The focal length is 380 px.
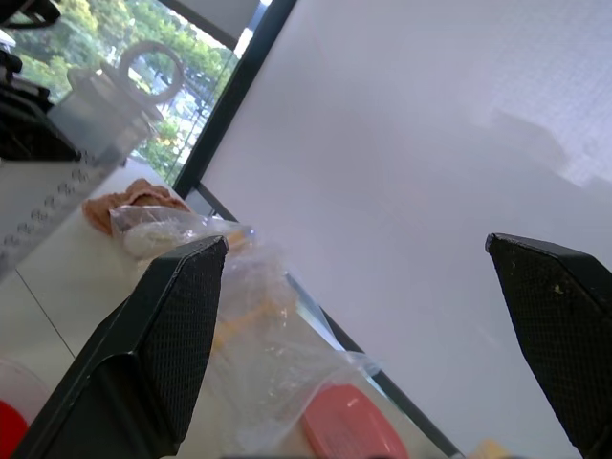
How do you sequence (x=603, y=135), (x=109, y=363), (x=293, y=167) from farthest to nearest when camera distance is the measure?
(x=293, y=167), (x=603, y=135), (x=109, y=363)

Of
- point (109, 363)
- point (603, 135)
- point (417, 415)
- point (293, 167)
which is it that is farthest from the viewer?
point (293, 167)

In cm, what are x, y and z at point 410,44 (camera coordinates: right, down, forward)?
(19.2, -31.9, 65.1)

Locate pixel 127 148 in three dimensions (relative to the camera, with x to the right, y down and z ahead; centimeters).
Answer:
(-10.5, -4.9, 23.0)

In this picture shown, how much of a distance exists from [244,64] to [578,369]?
2.876 feet

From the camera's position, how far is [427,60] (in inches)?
24.97

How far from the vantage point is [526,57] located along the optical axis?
0.554 metres

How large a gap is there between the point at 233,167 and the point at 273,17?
1.094ft

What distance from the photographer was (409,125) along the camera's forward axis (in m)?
0.650

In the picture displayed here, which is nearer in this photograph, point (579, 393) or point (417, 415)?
point (579, 393)

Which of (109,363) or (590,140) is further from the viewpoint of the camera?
(590,140)

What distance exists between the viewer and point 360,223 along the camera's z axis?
2.260 feet

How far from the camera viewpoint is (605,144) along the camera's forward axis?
507 mm

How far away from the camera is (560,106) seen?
532 millimetres

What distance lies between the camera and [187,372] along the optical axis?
7.5cm

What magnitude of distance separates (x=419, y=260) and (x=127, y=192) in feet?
1.516

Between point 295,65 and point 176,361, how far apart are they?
82.2 centimetres

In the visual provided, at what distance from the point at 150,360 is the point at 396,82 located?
0.694 m

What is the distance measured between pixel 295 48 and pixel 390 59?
0.767 feet

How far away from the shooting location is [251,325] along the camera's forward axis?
47.6cm

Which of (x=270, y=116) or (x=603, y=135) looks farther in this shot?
(x=270, y=116)

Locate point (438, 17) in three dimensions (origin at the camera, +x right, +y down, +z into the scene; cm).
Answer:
(23.0, -35.0, 62.3)

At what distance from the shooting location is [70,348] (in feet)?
1.151
